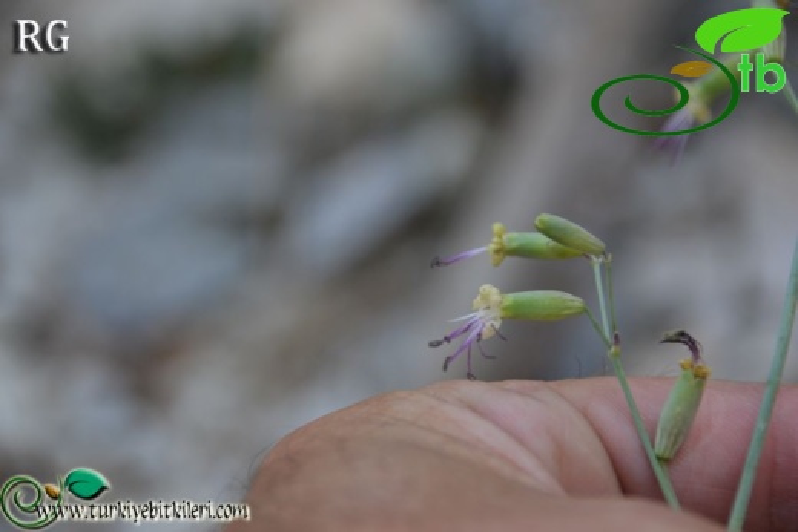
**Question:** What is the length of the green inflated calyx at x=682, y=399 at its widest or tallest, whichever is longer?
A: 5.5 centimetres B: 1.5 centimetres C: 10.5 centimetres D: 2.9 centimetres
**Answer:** B

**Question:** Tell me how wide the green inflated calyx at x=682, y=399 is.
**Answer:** 0.4 centimetres

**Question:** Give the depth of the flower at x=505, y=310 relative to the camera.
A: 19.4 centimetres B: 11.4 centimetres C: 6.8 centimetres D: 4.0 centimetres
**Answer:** A

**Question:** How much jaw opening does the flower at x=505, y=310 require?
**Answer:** 0.7 centimetres

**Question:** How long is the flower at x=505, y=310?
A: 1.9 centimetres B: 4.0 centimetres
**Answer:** A

